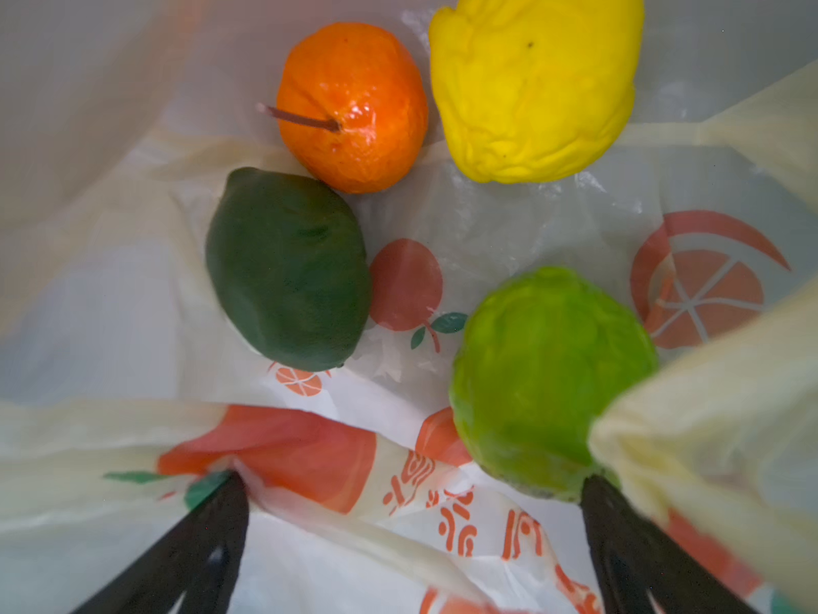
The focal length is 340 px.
I need to move sideways to line up with the orange at (353, 82), and the move is 0.023 metres left.
I need to move sideways to line up with the yellow fruit at (534, 65), and the move is 0.034 metres right.
I need to move sideways to line up with the green fruit at (285, 248), and the move is 0.050 metres left.
To be level with the yellow fruit at (534, 65), the gripper must still advance 0.055 metres.
Ignoring sideways offset, the green fruit at (285, 248) is ahead of the fingertips along the gripper's pointing direction by 0.064 metres.
The depth of the orange at (353, 82) is 0.130 metres.
